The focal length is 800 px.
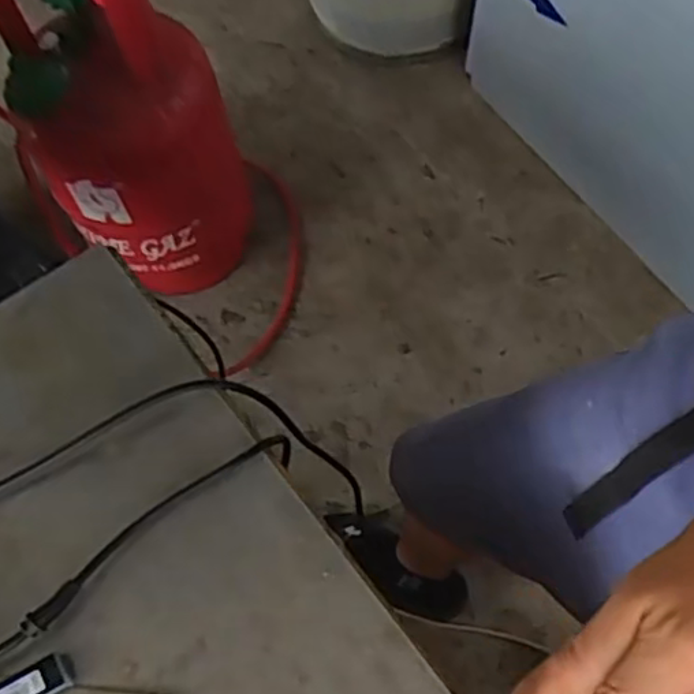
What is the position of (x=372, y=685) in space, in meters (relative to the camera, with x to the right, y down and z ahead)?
(0.014, 0.195, 0.446)

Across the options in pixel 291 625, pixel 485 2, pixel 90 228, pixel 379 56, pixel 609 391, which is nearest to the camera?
pixel 291 625

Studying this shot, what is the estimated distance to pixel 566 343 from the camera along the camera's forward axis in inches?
54.42

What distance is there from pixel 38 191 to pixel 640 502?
104.2 centimetres

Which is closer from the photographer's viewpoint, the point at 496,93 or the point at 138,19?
the point at 138,19

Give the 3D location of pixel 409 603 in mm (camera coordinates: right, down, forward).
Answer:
(93, 387, 1179)

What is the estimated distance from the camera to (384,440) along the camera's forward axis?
1331 mm

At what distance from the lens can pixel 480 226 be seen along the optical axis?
1.52 meters

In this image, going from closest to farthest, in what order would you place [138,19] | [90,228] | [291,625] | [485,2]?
1. [291,625]
2. [138,19]
3. [90,228]
4. [485,2]

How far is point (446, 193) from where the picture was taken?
1.55 meters

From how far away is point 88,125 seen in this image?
1131 millimetres

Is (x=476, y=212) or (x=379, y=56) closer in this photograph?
(x=476, y=212)

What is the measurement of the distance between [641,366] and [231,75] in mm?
1401

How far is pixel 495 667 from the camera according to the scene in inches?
44.41

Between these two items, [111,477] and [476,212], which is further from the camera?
[476,212]

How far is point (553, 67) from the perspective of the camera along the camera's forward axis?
1481 millimetres

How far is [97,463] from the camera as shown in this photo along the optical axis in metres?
0.53

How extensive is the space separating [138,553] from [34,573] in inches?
2.56

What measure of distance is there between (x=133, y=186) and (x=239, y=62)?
2.066ft

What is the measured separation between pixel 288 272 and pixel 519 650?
30.72 inches

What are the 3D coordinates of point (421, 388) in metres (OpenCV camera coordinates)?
(0.128, 0.072, 1.365)

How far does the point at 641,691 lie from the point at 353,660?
0.23 metres

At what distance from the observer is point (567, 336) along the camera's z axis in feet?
4.54
